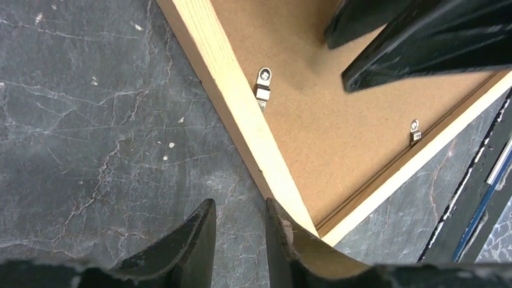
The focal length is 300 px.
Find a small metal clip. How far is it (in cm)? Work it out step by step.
Pixel: (415, 133)
Opposite edges: (416, 119), (416, 142)
Apparent size = 142 - 119 = 23 px
True size ≈ 1.8 cm
Distance from the camera = focal length · true size / apparent size = 300 · 1.8 / 23 = 23.5 cm
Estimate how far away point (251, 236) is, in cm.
19.6
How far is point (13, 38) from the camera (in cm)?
11.2
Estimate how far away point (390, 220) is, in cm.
26.6
